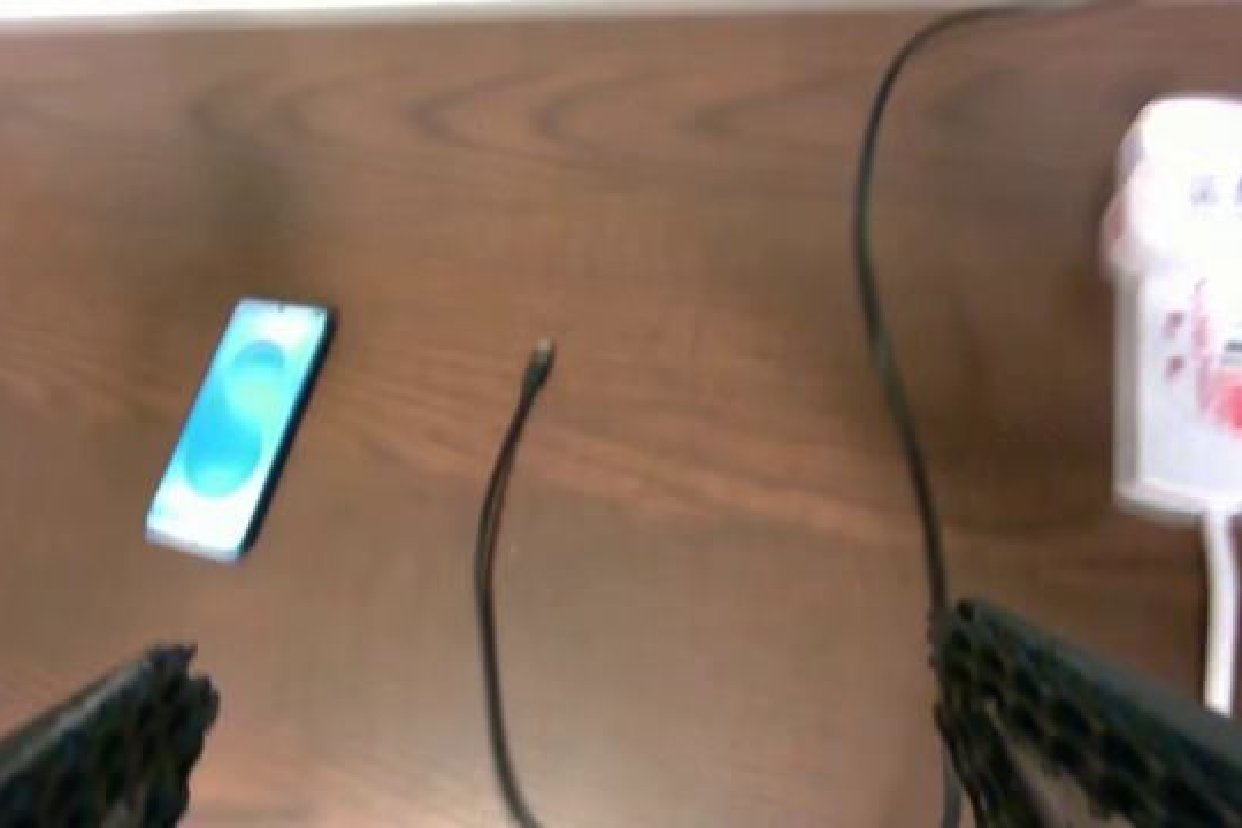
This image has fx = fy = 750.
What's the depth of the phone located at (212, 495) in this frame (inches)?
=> Maybe 17.0 inches.
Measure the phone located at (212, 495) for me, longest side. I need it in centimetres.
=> Looks like 15.7 centimetres.
